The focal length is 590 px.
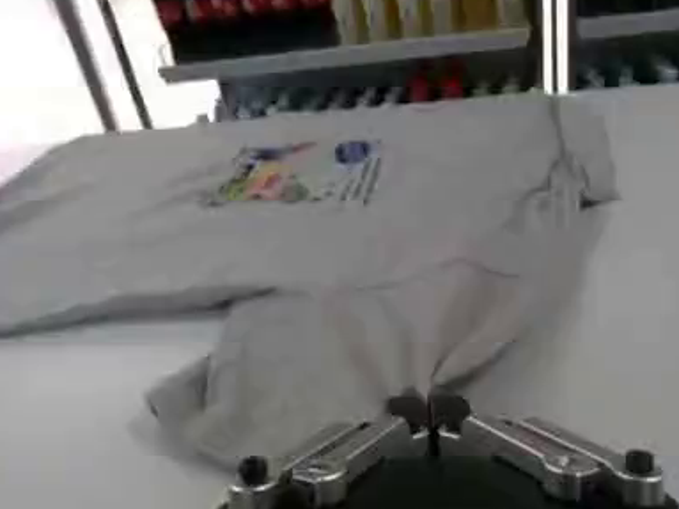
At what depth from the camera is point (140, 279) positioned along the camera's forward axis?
401mm

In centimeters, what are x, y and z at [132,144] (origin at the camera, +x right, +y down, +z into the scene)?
(-22.6, -12.0, 68.5)

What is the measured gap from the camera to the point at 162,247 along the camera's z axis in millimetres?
439

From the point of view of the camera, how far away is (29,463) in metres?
0.280

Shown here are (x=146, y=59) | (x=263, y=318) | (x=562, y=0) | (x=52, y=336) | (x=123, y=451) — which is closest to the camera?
(x=123, y=451)

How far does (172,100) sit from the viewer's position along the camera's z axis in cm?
230.7

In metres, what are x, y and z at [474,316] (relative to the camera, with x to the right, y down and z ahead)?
(0.070, 0.032, 0.296)

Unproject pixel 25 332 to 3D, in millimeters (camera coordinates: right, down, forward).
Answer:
(-191, 49, 383)

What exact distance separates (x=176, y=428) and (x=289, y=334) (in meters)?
0.069

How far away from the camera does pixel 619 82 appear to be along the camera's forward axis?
4.246 ft

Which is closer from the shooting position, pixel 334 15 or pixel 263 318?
pixel 263 318

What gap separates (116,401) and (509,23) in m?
1.204

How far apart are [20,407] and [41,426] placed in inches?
1.02

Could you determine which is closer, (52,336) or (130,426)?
(130,426)

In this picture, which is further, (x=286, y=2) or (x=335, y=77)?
(x=335, y=77)

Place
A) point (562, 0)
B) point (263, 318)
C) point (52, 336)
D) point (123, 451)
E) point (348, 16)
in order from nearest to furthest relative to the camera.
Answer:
point (123, 451) < point (263, 318) < point (52, 336) < point (562, 0) < point (348, 16)

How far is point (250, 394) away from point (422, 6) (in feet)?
3.965

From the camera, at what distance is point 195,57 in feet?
4.888

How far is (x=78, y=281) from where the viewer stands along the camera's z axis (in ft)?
1.368

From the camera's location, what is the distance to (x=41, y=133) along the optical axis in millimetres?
2554

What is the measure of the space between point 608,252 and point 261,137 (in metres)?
0.401

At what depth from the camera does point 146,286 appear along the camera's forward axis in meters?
0.392

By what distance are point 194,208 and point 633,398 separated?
1.205ft
